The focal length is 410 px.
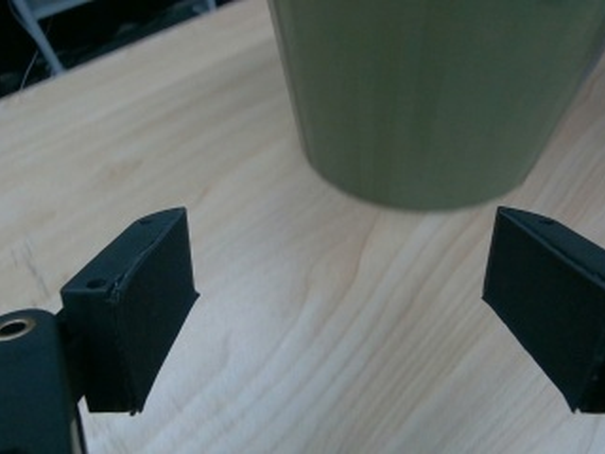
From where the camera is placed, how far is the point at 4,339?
0.210 ft

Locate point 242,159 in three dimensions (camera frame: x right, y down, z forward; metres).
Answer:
(-0.042, -0.047, 0.288)

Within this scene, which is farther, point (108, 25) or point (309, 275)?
point (108, 25)

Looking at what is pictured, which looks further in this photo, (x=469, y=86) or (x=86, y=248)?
(x=86, y=248)

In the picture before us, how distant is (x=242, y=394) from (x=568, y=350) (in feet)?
0.468

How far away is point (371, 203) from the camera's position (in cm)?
25.0

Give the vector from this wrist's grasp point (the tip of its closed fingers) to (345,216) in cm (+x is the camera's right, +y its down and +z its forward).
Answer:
(1.5, -1.4, 13.2)

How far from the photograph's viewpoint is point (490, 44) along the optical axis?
0.161m

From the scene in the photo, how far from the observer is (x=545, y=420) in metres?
0.166

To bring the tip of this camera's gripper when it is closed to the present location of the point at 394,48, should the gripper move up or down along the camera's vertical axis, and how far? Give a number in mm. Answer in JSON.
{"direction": "up", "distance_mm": 82}

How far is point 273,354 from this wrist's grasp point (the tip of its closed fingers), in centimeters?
10.1

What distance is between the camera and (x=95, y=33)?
1836 mm

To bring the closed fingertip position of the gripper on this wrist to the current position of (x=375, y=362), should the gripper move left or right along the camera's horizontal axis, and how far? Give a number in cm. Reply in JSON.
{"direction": "right", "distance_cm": 2.3}

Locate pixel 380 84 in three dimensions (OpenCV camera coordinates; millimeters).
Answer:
(36, -65, 186)

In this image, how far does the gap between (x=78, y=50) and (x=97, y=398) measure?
213.6cm

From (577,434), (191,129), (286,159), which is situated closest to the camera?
(577,434)

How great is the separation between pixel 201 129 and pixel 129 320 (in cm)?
26.6

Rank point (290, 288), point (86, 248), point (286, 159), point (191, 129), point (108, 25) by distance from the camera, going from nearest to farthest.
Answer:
point (290, 288) → point (86, 248) → point (286, 159) → point (191, 129) → point (108, 25)

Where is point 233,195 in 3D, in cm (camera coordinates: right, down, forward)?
(-4.4, -2.0, 26.5)

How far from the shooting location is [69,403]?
0.174 feet

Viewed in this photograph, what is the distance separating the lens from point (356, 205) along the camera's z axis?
0.822 ft

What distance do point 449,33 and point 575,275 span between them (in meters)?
0.120

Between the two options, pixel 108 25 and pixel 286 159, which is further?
pixel 108 25

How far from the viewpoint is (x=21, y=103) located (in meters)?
0.371

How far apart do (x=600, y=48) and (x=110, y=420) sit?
282mm

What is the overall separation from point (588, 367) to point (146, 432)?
172mm

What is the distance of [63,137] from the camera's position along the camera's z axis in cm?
32.9
